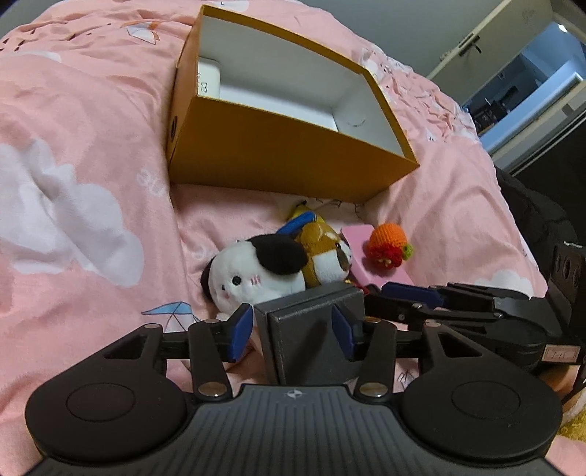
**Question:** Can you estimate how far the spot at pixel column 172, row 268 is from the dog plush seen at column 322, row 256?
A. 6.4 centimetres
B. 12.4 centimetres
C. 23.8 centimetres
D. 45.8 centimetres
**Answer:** B. 12.4 centimetres

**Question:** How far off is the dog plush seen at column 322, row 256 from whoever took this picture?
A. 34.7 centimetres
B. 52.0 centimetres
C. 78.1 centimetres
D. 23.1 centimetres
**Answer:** D. 23.1 centimetres

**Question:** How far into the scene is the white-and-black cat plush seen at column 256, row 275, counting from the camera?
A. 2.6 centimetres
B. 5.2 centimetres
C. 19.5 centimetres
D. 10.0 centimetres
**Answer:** C. 19.5 centimetres

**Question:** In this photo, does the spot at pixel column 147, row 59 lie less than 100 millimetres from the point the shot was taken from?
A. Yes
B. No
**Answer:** B. No

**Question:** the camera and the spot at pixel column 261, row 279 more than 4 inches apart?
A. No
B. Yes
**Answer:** B. Yes

